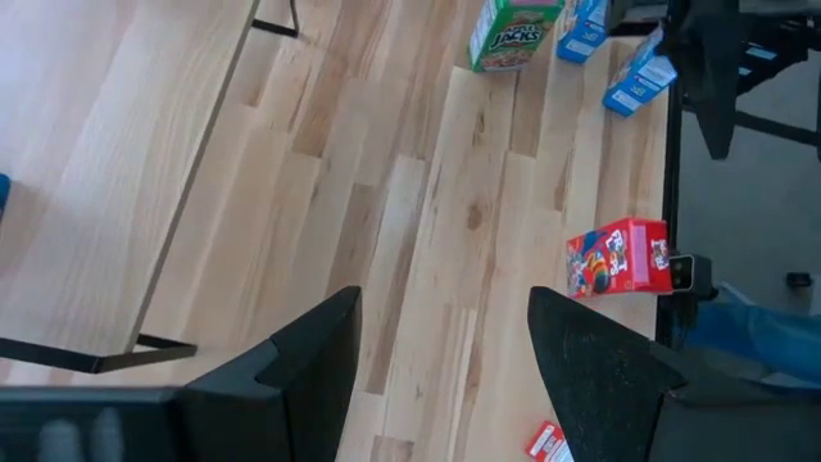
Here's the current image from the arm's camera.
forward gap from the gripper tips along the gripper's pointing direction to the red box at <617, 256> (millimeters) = 292
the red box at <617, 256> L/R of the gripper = right
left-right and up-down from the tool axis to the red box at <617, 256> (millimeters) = right by 197; down by 109
